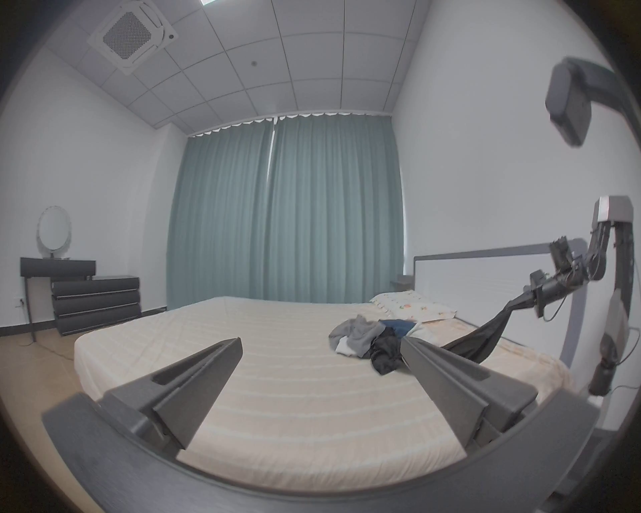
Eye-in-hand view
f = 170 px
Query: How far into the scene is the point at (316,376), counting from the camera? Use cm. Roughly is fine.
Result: Looks like 51 cm.
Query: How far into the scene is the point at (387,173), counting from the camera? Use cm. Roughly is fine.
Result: Looks like 197 cm.
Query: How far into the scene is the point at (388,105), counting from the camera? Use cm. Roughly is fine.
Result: Looks like 179 cm.
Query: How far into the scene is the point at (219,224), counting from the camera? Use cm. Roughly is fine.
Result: Looks like 206 cm.
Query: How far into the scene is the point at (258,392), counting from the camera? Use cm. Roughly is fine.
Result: Looks like 41 cm.
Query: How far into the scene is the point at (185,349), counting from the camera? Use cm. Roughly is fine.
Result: Looks like 56 cm.
